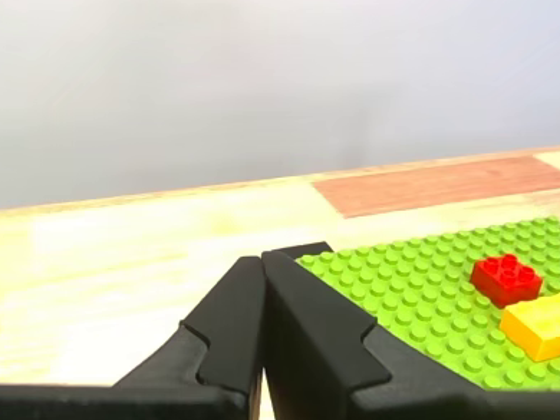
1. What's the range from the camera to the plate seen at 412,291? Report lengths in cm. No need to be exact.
42 cm.
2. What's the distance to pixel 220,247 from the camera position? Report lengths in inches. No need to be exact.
18 in.
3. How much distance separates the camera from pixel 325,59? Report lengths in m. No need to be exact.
1.11 m.
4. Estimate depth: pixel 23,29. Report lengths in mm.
857 mm.
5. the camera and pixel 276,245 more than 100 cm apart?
No.
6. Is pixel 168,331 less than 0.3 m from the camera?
No.
